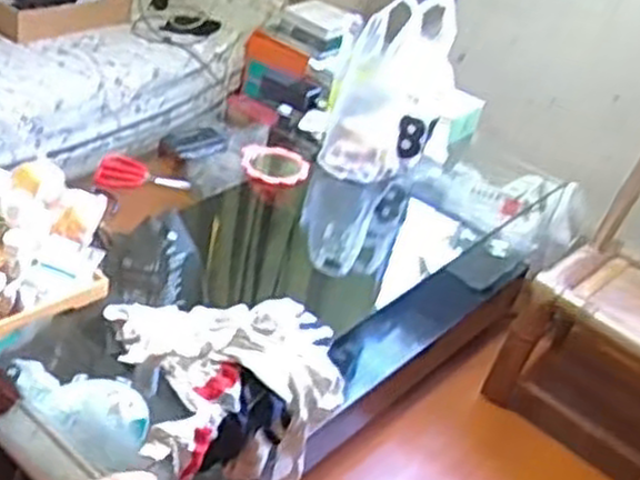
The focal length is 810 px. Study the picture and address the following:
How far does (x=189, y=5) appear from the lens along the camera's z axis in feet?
8.15

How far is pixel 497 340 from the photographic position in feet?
6.35

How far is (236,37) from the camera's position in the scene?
240.6 cm

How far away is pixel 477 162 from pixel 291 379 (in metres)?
1.39

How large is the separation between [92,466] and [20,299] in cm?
25.3

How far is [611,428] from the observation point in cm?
177.5

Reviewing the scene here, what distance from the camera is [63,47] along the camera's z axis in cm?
211.7

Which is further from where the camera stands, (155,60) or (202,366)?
(155,60)

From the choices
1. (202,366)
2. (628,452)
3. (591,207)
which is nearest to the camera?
(202,366)

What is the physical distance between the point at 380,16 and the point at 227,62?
34.46 inches

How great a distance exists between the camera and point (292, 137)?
1981 mm

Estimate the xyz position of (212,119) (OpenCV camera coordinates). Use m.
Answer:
(-0.327, -0.364, 2.452)

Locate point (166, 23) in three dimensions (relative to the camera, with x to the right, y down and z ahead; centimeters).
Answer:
(-45.9, -64.1, 240.2)

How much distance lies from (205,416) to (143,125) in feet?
4.46

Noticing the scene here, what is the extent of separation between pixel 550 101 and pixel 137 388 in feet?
4.54

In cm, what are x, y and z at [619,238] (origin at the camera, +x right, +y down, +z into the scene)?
(64.3, 0.0, 192.6)

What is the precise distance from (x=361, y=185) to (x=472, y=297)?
38.2cm

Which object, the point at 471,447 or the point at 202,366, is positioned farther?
the point at 471,447

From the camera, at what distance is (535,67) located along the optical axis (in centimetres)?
221.4

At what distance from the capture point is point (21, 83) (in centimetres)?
192.8

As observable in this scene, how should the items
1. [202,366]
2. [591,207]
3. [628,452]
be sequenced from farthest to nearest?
[591,207] → [628,452] → [202,366]

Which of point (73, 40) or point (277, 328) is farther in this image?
point (73, 40)

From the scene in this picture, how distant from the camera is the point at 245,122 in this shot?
249.6 centimetres
